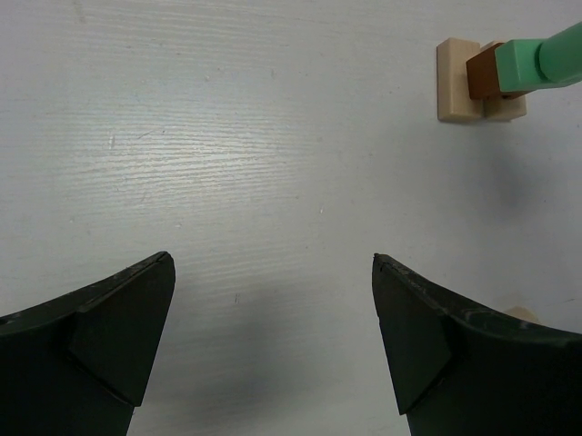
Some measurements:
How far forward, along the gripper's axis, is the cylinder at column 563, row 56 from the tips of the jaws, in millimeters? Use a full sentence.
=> Along the gripper's pointing direction, the cylinder at column 563, row 56 lies ahead of the fingertips by 131 millimeters.
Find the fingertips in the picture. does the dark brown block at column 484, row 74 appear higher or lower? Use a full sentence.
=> The dark brown block at column 484, row 74 is higher in the picture.
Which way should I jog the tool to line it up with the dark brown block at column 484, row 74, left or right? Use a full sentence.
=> The side of the gripper that the dark brown block at column 484, row 74 is on is the right.
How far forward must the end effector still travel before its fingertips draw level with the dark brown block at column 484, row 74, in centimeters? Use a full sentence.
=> The fingertips would draw level with the dark brown block at column 484, row 74 after a forward move of 16.2 centimeters.
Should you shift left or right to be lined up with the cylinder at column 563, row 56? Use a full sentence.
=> With the gripper as reference, the cylinder at column 563, row 56 sits to the right.
